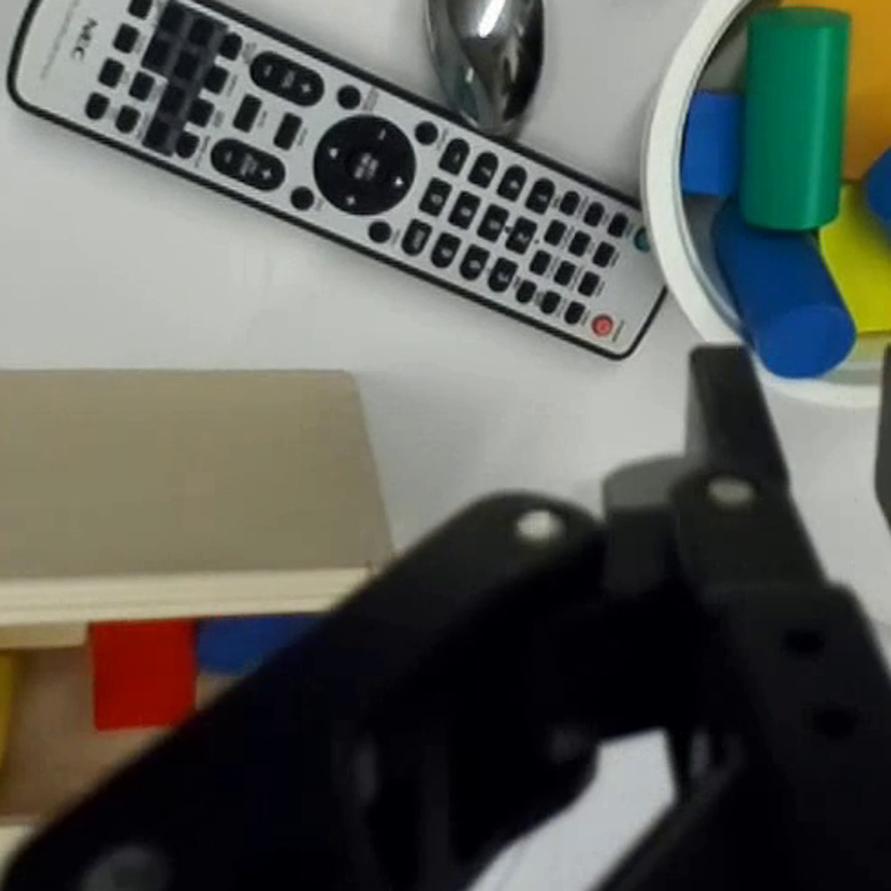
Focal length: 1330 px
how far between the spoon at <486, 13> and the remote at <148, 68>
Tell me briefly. approx 3.9 inches
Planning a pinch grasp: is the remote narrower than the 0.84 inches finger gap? Nope.
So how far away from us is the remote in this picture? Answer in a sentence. The camera is 14.9 inches from the remote.
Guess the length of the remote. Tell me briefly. Estimated 8.1 inches.
